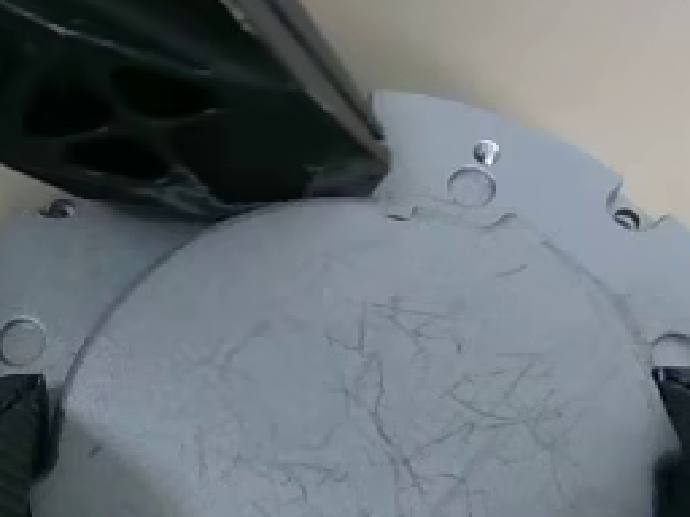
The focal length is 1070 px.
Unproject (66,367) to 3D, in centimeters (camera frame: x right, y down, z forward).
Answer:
(-2.6, 1.0, 9.8)

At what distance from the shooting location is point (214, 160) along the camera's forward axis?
102 millimetres

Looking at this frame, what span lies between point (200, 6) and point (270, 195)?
21mm

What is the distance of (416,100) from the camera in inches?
4.56

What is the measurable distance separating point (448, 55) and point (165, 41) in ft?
0.248

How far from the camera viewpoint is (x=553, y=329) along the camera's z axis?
0.101 metres

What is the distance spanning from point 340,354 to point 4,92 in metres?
0.038

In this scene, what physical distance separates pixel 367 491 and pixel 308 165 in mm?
31

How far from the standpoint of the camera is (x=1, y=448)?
0.271 feet

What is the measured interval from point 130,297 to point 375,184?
0.027 m

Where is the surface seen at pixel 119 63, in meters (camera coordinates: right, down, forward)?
(-0.019, -0.017, 0.090)

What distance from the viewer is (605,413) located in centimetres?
9.8

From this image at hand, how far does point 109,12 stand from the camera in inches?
3.44

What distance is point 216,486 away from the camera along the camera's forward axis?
3.61 inches

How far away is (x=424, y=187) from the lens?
110 mm

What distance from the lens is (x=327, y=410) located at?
0.312 feet

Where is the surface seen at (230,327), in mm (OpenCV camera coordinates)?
(-10, 6, 98)
